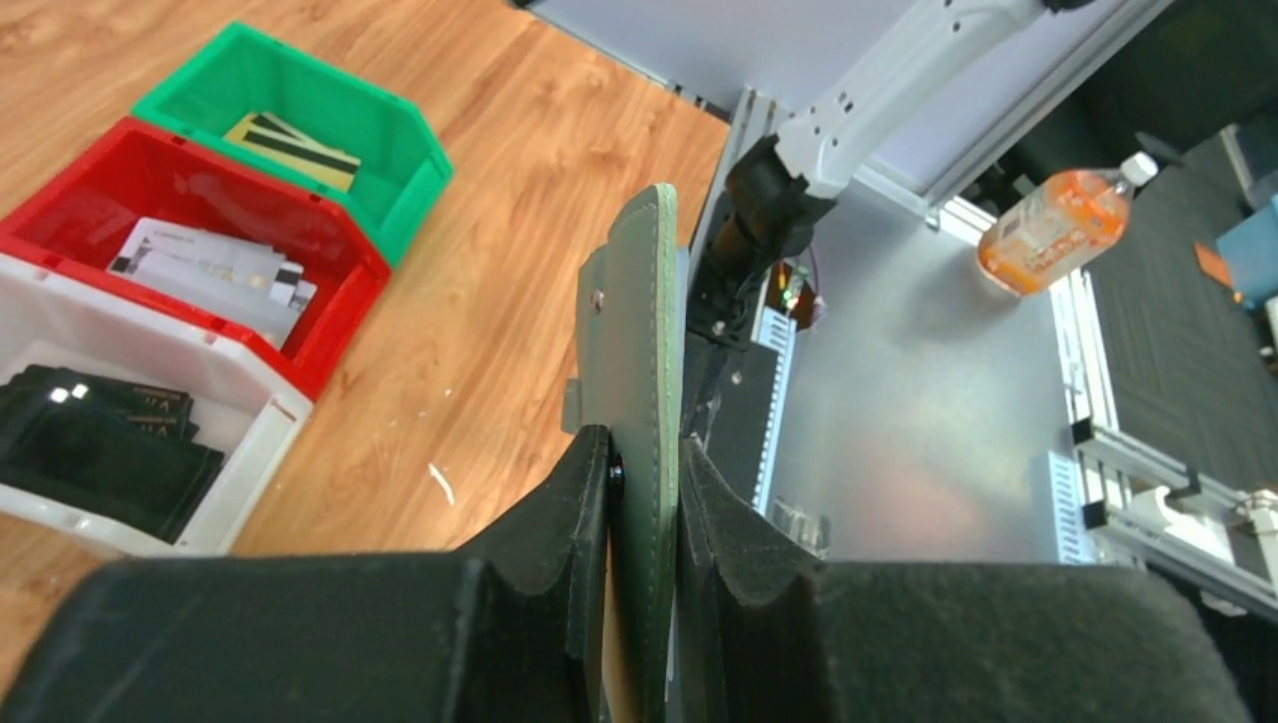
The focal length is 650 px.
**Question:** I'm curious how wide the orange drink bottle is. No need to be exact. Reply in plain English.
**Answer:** Measured across, the orange drink bottle comes to 11 centimeters.

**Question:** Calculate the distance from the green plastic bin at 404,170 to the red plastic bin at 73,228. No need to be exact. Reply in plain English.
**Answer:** The direct distance between the green plastic bin at 404,170 and the red plastic bin at 73,228 works out to 23 centimeters.

